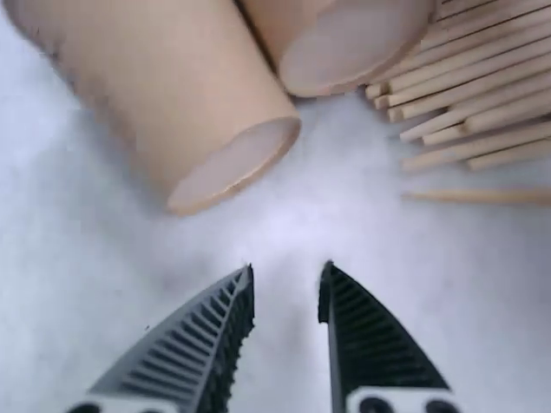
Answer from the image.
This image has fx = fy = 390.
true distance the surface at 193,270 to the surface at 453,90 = 4.6 inches
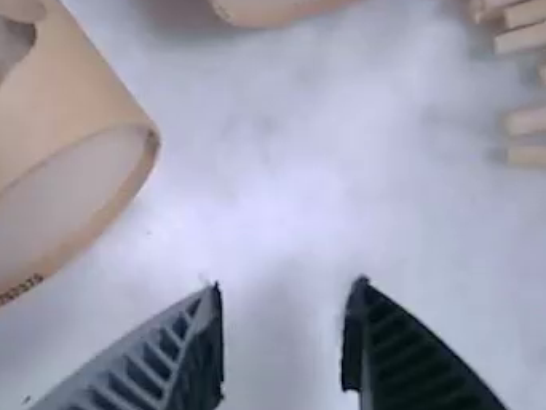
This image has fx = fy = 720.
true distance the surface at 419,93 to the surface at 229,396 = 2.9 inches
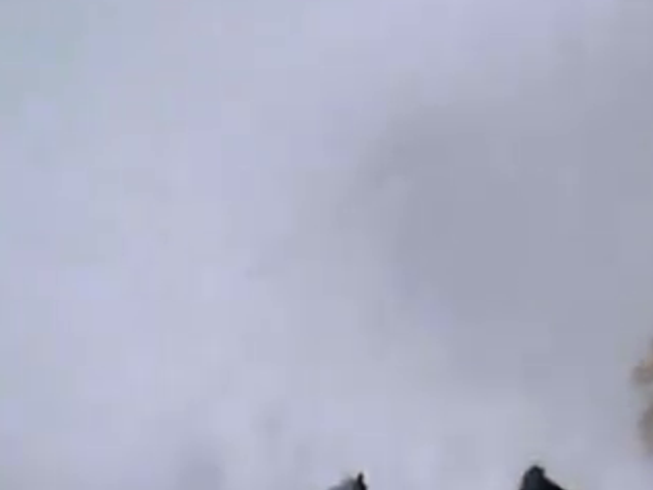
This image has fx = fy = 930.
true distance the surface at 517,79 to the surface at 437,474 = 3.9 inches
